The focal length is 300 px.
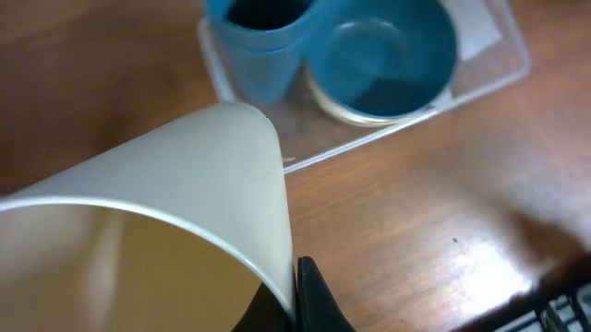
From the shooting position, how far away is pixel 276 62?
10.32 inches

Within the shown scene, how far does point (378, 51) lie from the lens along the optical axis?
0.384m

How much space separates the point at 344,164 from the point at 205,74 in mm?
223

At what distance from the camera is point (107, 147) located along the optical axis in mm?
387

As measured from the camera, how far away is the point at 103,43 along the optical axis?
1.321 feet

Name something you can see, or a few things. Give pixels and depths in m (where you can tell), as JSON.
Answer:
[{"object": "container", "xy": [517, 66], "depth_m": 0.422}, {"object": "cream bowl", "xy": [350, 111], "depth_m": 0.307}, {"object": "cream cup", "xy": [186, 195]}]

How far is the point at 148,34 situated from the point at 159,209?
430mm

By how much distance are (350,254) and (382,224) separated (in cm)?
5.7

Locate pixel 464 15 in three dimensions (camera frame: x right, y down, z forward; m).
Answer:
(0.238, -0.214, 0.420)

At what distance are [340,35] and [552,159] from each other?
0.337 m

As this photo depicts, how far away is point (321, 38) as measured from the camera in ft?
1.181

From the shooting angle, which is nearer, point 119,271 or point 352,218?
point 119,271

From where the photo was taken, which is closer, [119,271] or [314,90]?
[119,271]

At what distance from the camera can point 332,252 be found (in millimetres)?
384

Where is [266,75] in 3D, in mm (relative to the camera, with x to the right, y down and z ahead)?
(-29, -89, 293)

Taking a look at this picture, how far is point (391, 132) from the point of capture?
404mm

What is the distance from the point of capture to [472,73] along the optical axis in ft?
1.372

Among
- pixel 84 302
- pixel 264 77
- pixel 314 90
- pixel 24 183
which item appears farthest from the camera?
pixel 24 183
